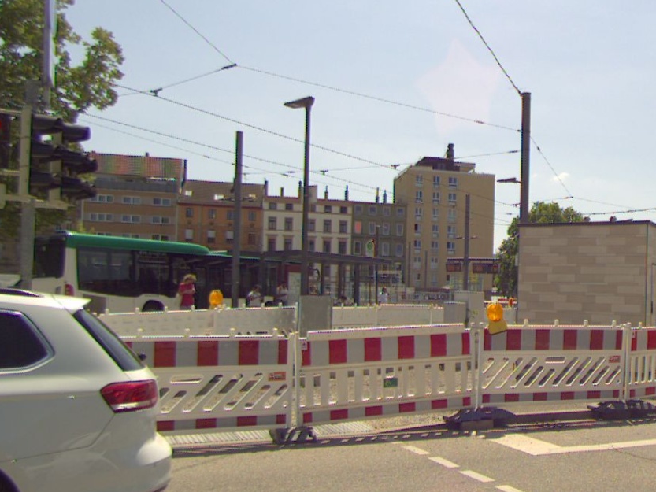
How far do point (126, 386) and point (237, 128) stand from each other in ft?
86.9

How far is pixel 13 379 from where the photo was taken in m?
4.09

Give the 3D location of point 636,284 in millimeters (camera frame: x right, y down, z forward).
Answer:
(5858, 697, 13976)

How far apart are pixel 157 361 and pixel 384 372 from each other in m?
10.3

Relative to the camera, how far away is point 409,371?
14.8 metres

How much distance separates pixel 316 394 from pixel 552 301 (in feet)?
18.8

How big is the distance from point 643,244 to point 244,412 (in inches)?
359

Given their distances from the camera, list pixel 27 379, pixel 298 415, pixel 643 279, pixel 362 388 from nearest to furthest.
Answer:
1. pixel 27 379
2. pixel 298 415
3. pixel 362 388
4. pixel 643 279

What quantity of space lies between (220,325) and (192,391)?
871 cm

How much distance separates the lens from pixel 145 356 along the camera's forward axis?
4345mm

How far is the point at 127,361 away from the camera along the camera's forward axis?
4302 millimetres

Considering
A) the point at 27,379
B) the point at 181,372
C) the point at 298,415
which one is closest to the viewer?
the point at 27,379

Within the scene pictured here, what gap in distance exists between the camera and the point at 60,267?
1078 inches

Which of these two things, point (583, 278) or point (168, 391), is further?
point (583, 278)

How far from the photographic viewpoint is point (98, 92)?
4908 centimetres

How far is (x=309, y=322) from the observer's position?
1377 centimetres

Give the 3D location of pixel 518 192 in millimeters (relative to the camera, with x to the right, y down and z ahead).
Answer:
(5407, -1486, 21591)

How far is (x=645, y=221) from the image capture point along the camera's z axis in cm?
1420

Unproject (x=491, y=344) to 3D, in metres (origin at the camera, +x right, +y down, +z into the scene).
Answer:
(1.95, 1.13, 9.10)

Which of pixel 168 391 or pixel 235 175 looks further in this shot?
pixel 235 175

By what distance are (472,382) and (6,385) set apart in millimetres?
9974

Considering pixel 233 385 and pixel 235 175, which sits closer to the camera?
pixel 233 385

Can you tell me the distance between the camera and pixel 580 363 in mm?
14573
